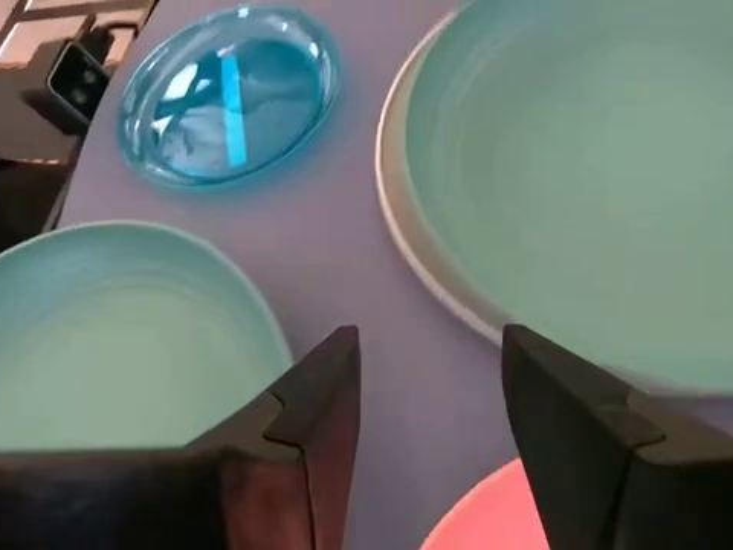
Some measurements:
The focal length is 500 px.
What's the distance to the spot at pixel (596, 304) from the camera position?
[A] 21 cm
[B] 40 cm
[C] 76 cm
A
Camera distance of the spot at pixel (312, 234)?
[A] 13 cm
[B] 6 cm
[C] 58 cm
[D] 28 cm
D
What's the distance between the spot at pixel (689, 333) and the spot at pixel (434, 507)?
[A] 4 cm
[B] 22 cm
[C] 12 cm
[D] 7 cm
C
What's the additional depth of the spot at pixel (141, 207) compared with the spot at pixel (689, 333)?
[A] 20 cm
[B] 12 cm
B
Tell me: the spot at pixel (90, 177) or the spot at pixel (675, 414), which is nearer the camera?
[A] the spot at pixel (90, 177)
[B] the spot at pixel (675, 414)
B
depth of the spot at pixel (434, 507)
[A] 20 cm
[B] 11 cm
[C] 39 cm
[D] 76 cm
A
